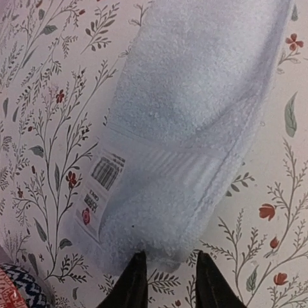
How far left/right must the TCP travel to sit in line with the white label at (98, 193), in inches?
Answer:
Left: 2.5 inches
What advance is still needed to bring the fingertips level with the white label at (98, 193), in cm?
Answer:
~8.7 centimetres
